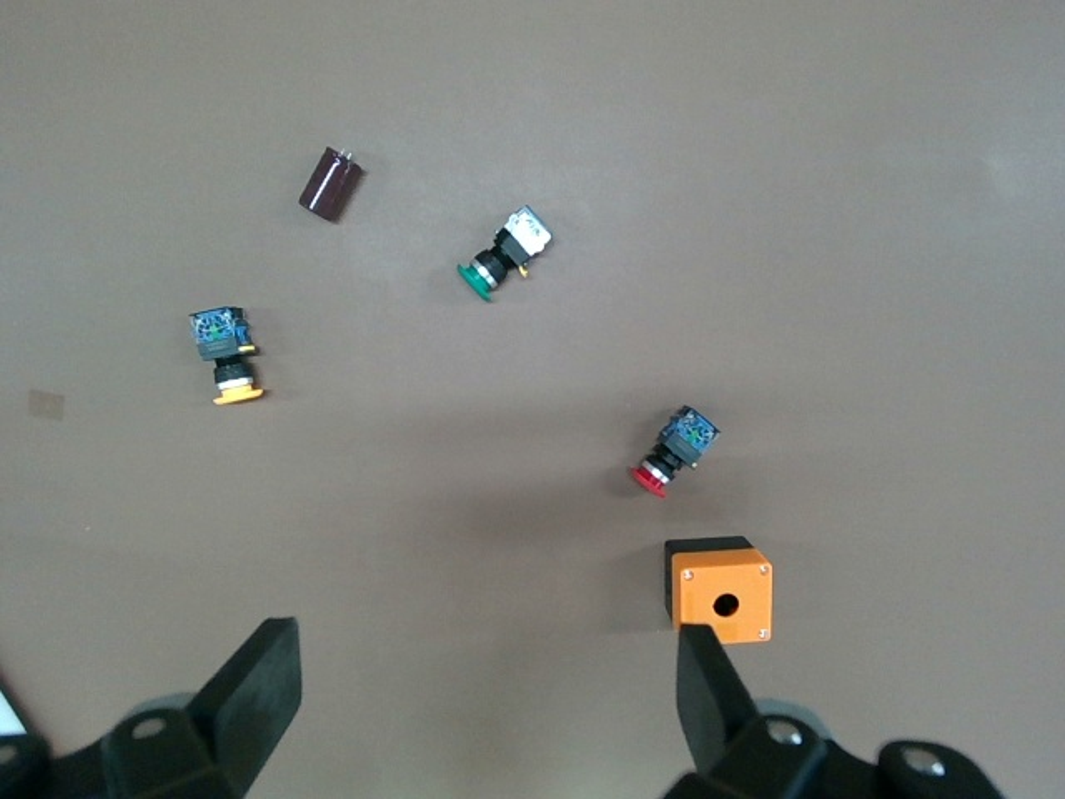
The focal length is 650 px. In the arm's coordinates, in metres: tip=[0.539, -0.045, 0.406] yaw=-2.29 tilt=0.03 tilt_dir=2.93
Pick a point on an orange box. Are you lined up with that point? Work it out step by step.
Orange box: pixel (719, 578)
Spot straight below the gripper: (514, 406)
Error right in the image: about 0.168 m
Error up in the image: about -0.139 m
Image right, in the arm's axes = (cos(yaw), sin(yaw)) = (cos(-2.29), sin(-2.29)) = (-0.659, -0.752)
Image up, in the arm's axes = (-sin(yaw), cos(yaw)) = (0.752, -0.659)
Move = error right * image right + error up * image up = 0.168 * (-0.659, -0.752) + (-0.139) * (0.752, -0.659) = (-0.215, -0.035) m
Goal = tip + move = (0.539, -0.045) + (-0.215, -0.035) = (0.324, -0.080) m
Distance to move = sqrt((-0.215)^2 + (-0.035)^2) = 0.218 m
Lined up (within 0.02 m)? 0.218 >= 0.02, so no
